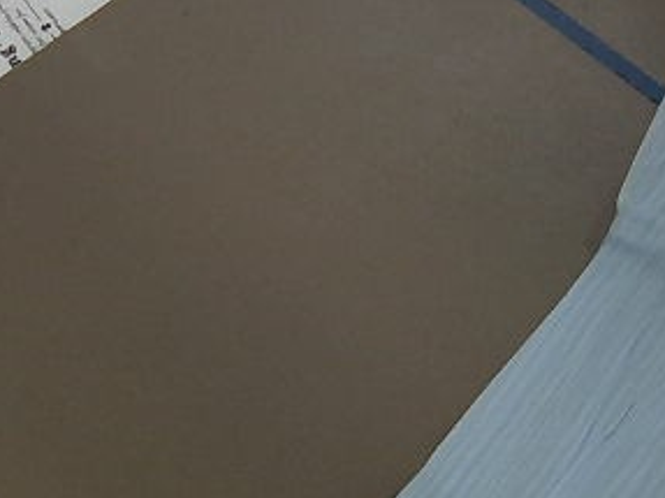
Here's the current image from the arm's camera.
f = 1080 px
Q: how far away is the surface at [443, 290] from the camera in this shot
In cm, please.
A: around 50.7cm
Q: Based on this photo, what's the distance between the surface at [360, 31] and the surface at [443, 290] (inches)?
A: around 6.4in
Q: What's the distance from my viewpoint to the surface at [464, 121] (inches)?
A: around 21.9in
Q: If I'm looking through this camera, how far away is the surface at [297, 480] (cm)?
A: around 46.6cm
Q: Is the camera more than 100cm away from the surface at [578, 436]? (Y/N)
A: N
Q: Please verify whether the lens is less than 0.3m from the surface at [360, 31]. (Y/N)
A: N
